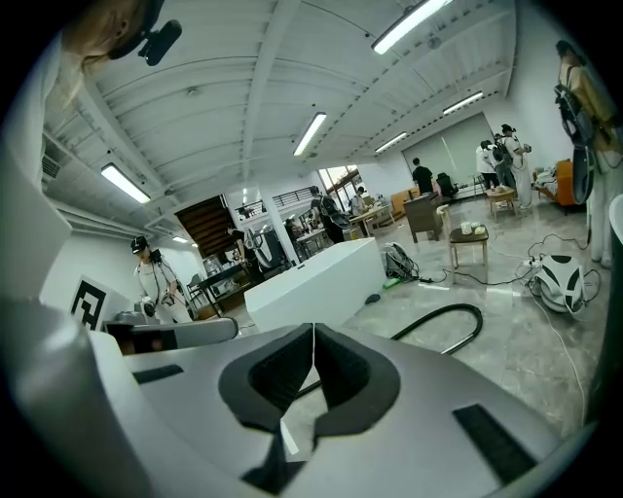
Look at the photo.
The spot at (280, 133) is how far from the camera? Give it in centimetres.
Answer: 243.5 cm
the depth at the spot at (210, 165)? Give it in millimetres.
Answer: 2328 mm
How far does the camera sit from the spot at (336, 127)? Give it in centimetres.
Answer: 270.5 cm
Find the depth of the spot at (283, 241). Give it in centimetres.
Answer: 364.5 cm
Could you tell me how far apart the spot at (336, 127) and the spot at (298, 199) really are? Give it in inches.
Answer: 107.9 in
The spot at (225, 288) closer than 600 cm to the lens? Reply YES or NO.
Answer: YES
